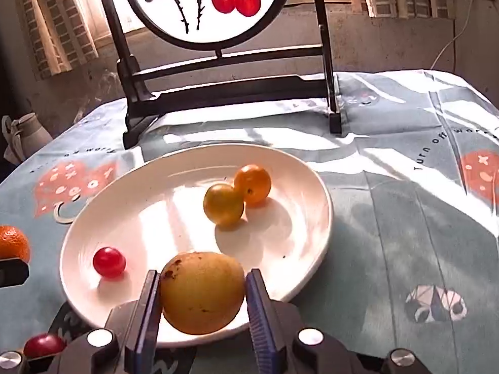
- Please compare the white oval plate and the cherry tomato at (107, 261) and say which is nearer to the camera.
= cherry tomato
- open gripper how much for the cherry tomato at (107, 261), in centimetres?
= 3.0
